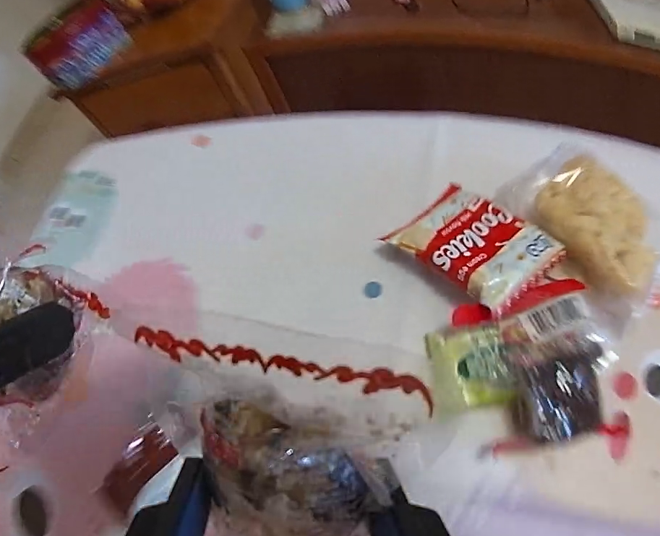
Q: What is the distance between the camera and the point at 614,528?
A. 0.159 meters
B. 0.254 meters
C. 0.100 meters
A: A.
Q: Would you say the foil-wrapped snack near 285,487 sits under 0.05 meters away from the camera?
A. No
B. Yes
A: A.
